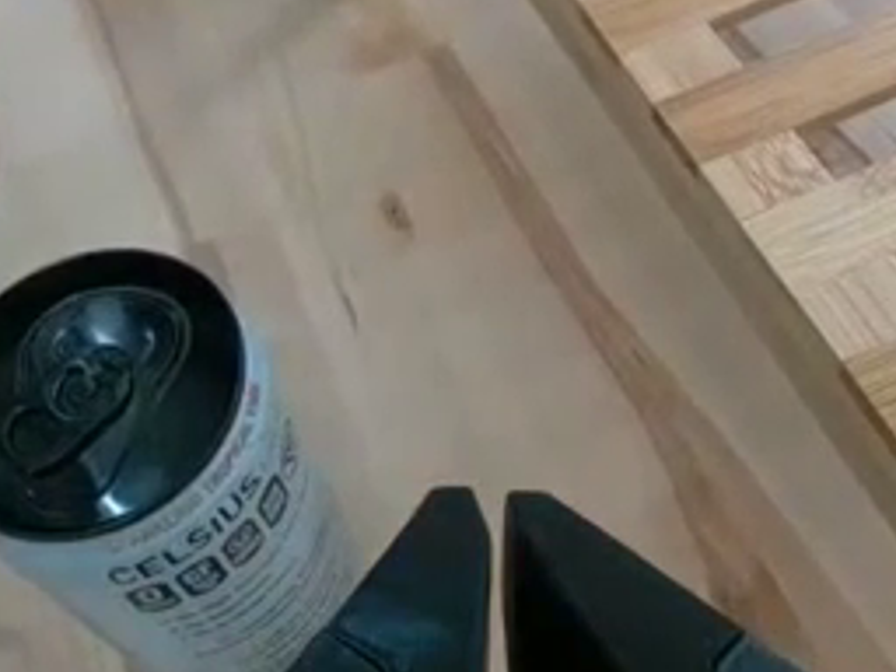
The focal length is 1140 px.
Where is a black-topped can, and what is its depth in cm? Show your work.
Position in the image: (120, 463)
Endpoints: (40, 583), (266, 358)
Size in pixels = sqrt((266 - 40)**2 + (583 - 358)**2) = 319 px
True size ~ 5.1 cm
Depth = focal length * true size / size in pixels = 1140 * 5.1 / 319 = 18.2 cm
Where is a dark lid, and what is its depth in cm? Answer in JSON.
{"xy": [89, 376], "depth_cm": 19.0}
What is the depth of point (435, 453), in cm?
34.5
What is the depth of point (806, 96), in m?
0.18
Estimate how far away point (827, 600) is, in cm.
30.4
